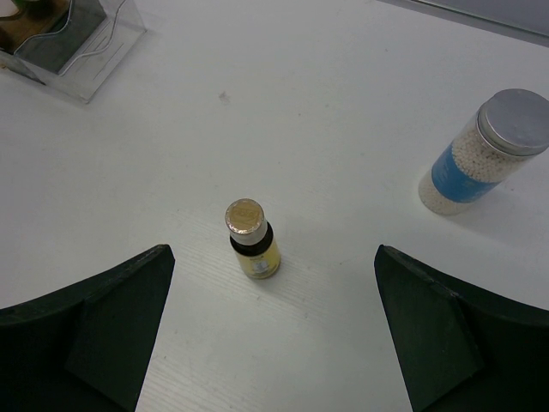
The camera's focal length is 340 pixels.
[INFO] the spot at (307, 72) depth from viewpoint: 18.5 inches
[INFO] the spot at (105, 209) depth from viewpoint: 16.1 inches
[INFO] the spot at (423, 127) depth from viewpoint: 16.9 inches
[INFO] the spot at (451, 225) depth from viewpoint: 15.0 inches
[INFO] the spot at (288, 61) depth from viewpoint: 18.9 inches
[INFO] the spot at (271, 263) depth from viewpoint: 12.9 inches
